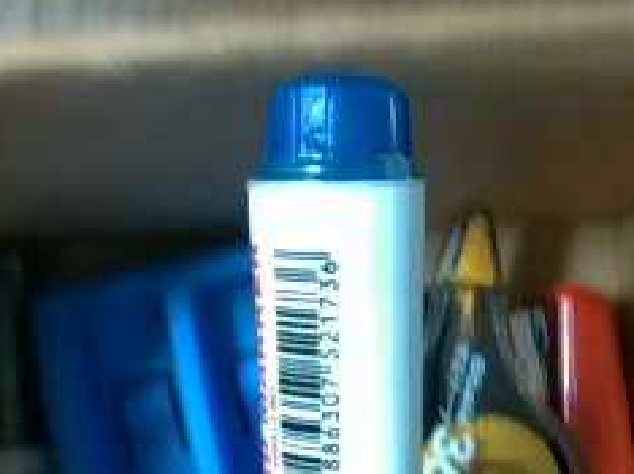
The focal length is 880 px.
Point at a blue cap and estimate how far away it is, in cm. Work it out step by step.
Pixel: (337, 112)
Edge pixels: (266, 124), (407, 124)
Apparent size = 407 - 266 = 141 px
Real size ≈ 1.1 cm
Distance from the camera = focal length · real size / apparent size = 880 · 1.1 / 141 = 6.9 cm
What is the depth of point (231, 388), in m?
0.156
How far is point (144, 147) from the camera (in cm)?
10.8
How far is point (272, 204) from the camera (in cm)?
6.8
